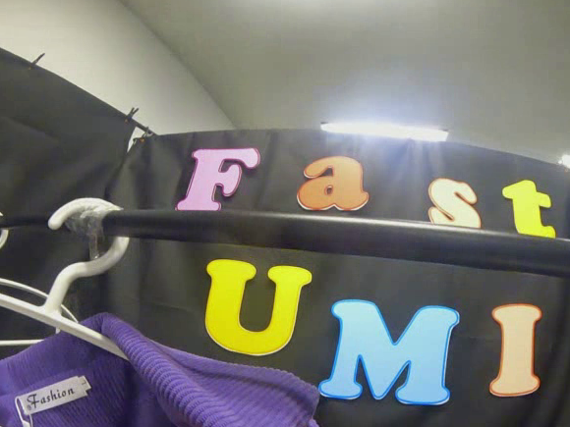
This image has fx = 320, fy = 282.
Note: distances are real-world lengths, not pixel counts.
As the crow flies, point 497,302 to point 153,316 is 1058 mm.
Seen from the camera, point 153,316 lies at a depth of 891 mm.
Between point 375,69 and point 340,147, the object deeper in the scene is point 375,69.
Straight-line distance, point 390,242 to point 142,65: 2291 mm.
